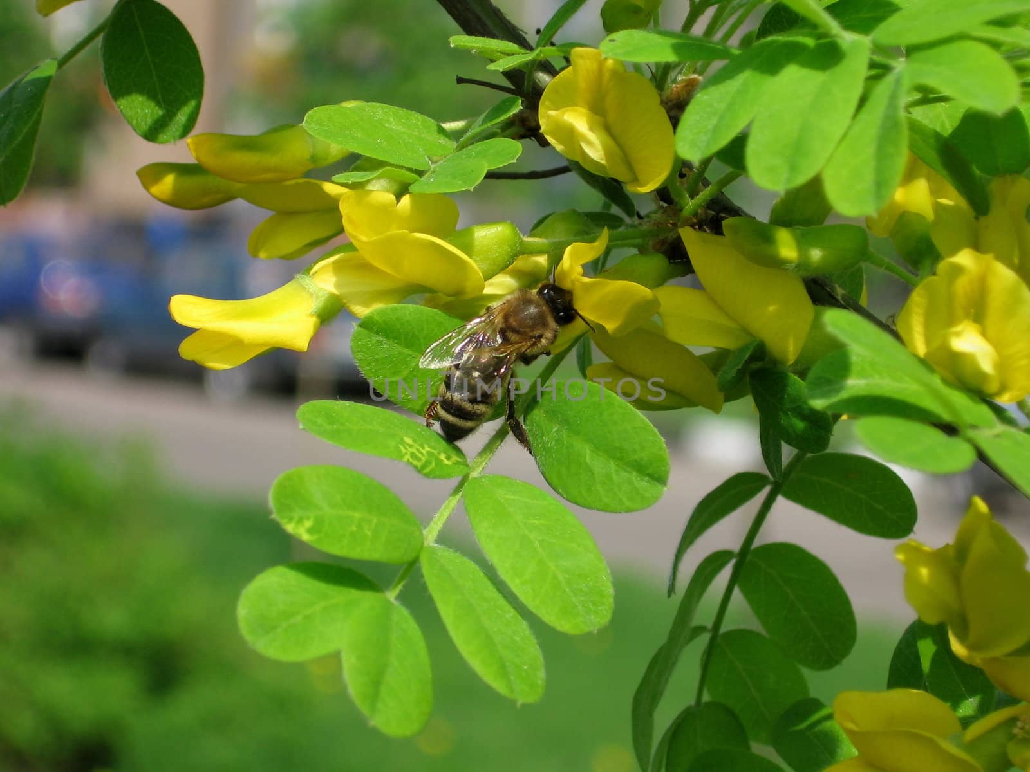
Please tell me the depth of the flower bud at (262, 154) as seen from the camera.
0.132 metres

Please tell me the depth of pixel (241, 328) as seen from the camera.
0.125 metres

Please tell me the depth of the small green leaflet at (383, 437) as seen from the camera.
0.124 metres

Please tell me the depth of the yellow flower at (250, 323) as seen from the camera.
0.125 metres

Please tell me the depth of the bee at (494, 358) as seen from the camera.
0.145 metres

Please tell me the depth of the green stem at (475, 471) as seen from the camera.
0.126 metres

